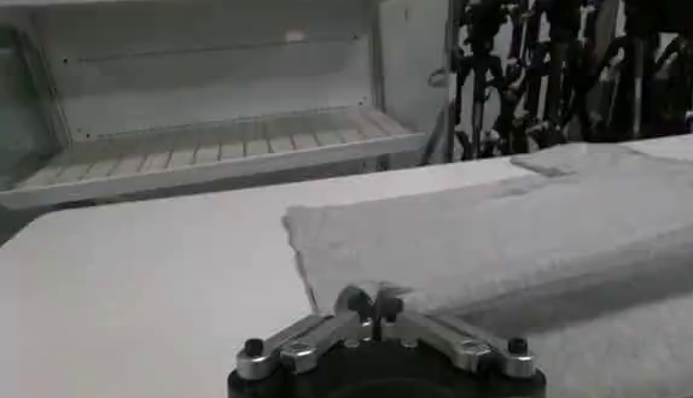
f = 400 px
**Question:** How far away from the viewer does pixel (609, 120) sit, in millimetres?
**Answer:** It's about 1356 mm away.

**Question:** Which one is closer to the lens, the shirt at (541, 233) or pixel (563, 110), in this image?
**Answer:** Looks like the shirt at (541, 233).

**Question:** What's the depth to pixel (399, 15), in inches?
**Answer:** 42.1 in.

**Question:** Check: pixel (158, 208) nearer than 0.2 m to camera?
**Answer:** Nope.

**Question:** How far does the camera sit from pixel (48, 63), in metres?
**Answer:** 1.047 m from the camera.

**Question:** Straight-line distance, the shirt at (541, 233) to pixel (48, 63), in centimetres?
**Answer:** Around 123.5 cm.

